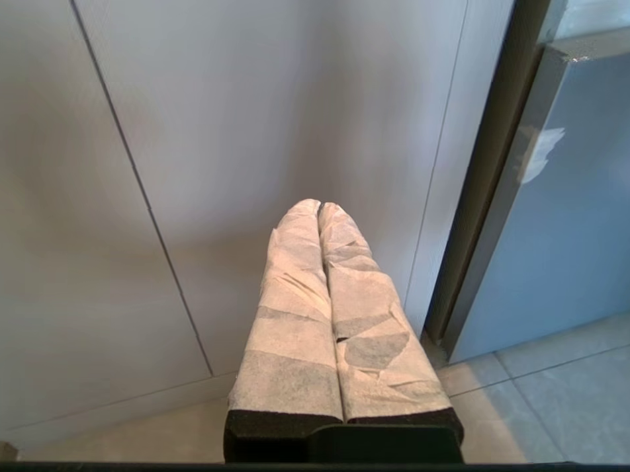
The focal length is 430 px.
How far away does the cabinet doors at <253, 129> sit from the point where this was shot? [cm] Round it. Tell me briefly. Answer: 56cm.
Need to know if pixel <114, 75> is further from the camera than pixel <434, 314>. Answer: No.
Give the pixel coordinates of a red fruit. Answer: I don't see a red fruit.
